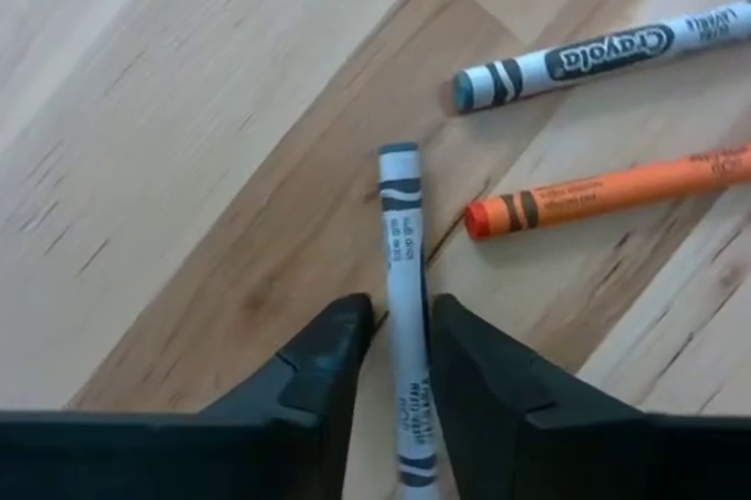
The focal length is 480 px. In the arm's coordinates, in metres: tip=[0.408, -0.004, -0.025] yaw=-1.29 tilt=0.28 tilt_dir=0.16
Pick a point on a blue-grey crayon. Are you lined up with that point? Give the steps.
Blue-grey crayon: at (614, 52)
Going straight down, the gripper lands at: (396, 321)
Offset right in the picture ≈ 0.039 m
Offset up in the picture ≈ 0.054 m
Picture right, in the arm's axes = (cos(yaw), sin(yaw)) = (cos(-1.29), sin(-1.29)) = (0.277, -0.961)
Picture up, in the arm's axes = (-sin(yaw), cos(yaw)) = (0.961, 0.277)
Move = offset right × picture right + offset up × picture up = 0.039 × (0.277, -0.961) + 0.054 × (0.961, 0.277) = (0.063, -0.023) m
Goal = tip + move = (0.408, -0.004) + (0.063, -0.023) = (0.471, -0.027) m
Distance to move = √(0.063² + (-0.023)²) = 0.067 m
Lined up (within 0.02 m)? 0.067 ≥ 0.02, so no
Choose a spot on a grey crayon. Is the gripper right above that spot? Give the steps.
Grey crayon: at (399, 249)
Going straight down, the gripper lands at: (396, 321)
Offset right in the picture ≈ -0.001 m
Offset up in the picture ≈ 0.018 m
Picture right, in the arm's axes = (cos(yaw), sin(yaw)) = (cos(-1.29), sin(-1.29)) = (0.277, -0.961)
Picture up, in the arm's axes = (-sin(yaw), cos(yaw)) = (0.961, 0.277)
Move = offset right × picture right + offset up × picture up = -0.001 × (0.277, -0.961) + 0.018 × (0.961, 0.277) = (0.017, 0.006) m
Goal = tip + move = (0.408, -0.004) + (0.017, 0.006) = (0.425, 0.002) m
Distance to move = √(0.017² + 0.006²) = 0.018 m
Lined up (within 0.02 m)? 0.018 < 0.02, so yes
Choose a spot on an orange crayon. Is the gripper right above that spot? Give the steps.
Orange crayon: at (633, 185)
Going straight down, the gripper lands at: (396, 321)
Offset right in the picture ≈ 0.043 m
Offset up in the picture ≈ 0.029 m
Picture right, in the arm's axes = (cos(yaw), sin(yaw)) = (cos(-1.29), sin(-1.29)) = (0.277, -0.961)
Picture up, in the arm's axes = (-sin(yaw), cos(yaw)) = (0.961, 0.277)
Move = offset right × picture right + offset up × picture up = 0.043 × (0.277, -0.961) + 0.029 × (0.961, 0.277) = (0.040, -0.033) m
Goal = tip + move = (0.408, -0.004) + (0.040, -0.033) = (0.448, -0.037) m
Distance to move = √(0.040² + (-0.033)²) = 0.052 m
Lined up (within 0.02 m)? 0.052 ≥ 0.02, so no
